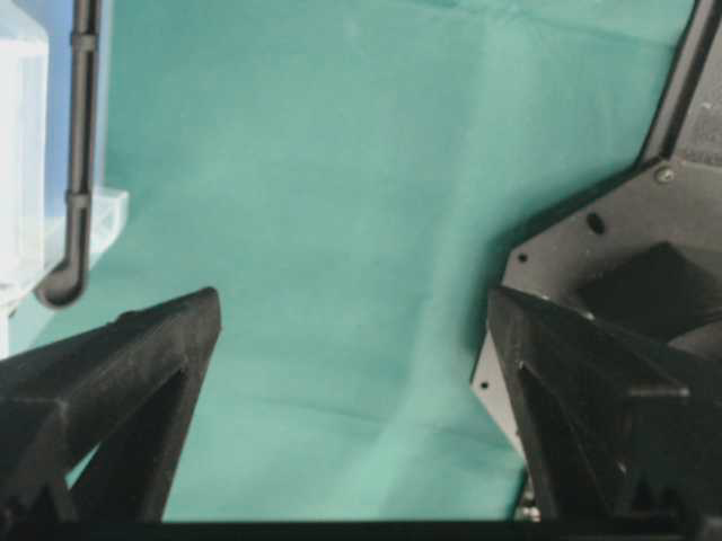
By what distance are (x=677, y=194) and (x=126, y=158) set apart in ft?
0.91

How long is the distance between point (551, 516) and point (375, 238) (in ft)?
0.93

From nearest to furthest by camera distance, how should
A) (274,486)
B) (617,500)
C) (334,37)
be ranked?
(617,500), (334,37), (274,486)

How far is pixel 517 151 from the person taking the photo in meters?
0.38

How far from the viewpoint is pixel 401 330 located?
42.3 cm

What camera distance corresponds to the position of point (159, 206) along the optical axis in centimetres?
39.3

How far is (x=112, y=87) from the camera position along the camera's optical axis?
14.42 inches

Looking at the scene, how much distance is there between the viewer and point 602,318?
37.8 centimetres

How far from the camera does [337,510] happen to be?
1.561 ft

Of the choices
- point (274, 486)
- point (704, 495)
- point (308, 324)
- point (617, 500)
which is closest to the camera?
point (704, 495)

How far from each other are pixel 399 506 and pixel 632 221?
0.771 feet

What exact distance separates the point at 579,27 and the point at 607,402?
29.9 cm

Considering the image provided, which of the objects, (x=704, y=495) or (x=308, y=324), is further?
(x=308, y=324)

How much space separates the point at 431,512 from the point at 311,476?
0.08 meters

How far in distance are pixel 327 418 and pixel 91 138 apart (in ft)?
0.77

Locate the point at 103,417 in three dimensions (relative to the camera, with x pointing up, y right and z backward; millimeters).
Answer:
(-19, -35, -102)

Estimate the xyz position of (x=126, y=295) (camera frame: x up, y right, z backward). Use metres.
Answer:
(-0.009, -0.130, -0.414)

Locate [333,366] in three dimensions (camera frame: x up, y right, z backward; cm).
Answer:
(-5.1, -1.4, -43.3)

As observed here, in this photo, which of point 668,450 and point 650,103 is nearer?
point 668,450

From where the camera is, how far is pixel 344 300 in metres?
0.41

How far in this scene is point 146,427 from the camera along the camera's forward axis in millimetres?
127

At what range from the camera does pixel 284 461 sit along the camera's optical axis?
46.1cm

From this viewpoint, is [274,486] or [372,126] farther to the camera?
[274,486]
